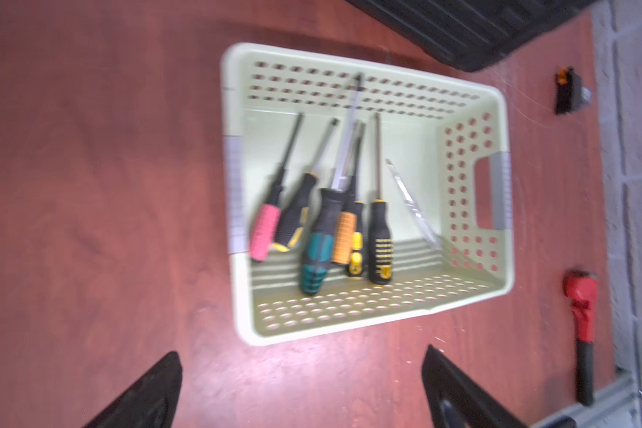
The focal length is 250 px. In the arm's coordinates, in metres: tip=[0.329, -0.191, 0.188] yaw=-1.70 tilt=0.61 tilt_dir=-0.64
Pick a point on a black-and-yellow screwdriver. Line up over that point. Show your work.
Black-and-yellow screwdriver: at (378, 231)
Spot straight below the gripper: (251, 276)
Gap right in the image ≈ 0.142 m
Gap up in the image ≈ 0.044 m
Image right, in the arm's axes = (cos(yaw), sin(yaw)) = (cos(-1.70), sin(-1.70)) = (-0.129, -0.992)
Image up, in the arm's axes = (-sin(yaw), cos(yaw)) = (0.992, -0.129)
Move = gap right × image right + gap up × image up = 0.142 × (-0.129, -0.992) + 0.044 × (0.992, -0.129) = (0.025, -0.147) m
Target = tip + move = (0.329, -0.191) + (0.025, -0.147) = (0.354, -0.338) m
Length of the move = √(0.025² + (-0.147)²) = 0.149 m
Lined up before the move (within 0.02 m)? 0.149 ≥ 0.02, so no
